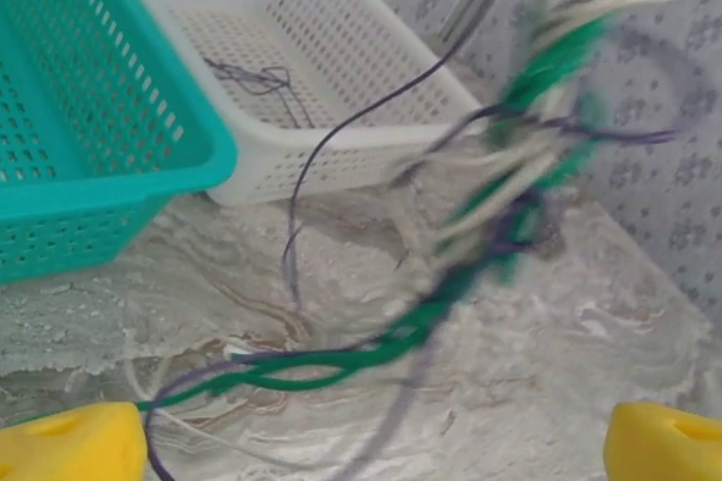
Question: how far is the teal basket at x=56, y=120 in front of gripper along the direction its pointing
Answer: about 29.9 cm

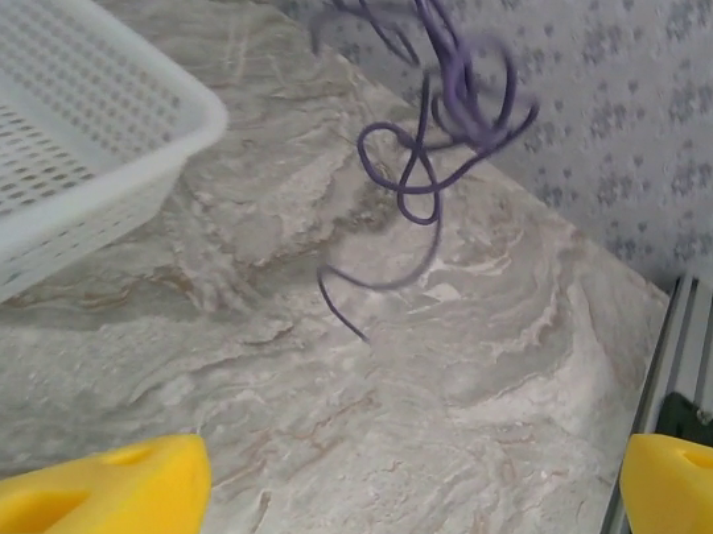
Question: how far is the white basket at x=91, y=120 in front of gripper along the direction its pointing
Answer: about 33.6 cm

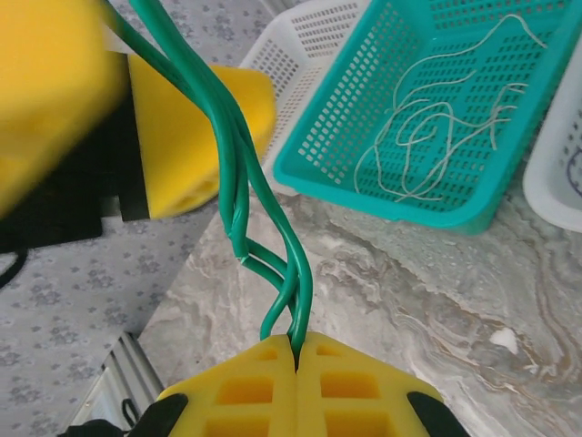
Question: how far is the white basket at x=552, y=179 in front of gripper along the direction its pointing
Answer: about 15.6 cm

